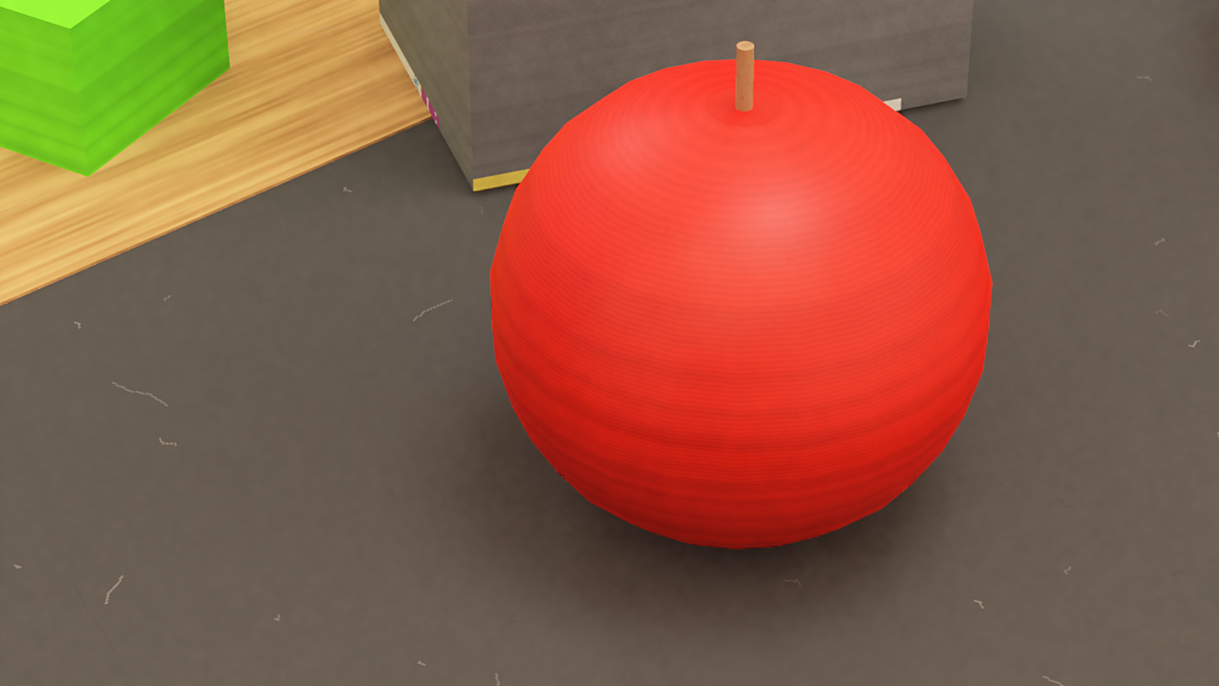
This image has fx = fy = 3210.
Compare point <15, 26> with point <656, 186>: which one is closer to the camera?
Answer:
point <656, 186>
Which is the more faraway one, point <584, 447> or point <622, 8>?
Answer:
point <622, 8>
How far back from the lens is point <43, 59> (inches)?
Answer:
around 22.2 inches
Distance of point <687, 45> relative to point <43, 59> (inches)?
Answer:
around 4.4 inches
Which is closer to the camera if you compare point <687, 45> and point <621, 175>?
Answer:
point <621, 175>
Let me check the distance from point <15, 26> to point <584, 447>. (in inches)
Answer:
around 6.2 inches
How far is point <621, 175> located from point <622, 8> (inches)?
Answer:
around 4.1 inches
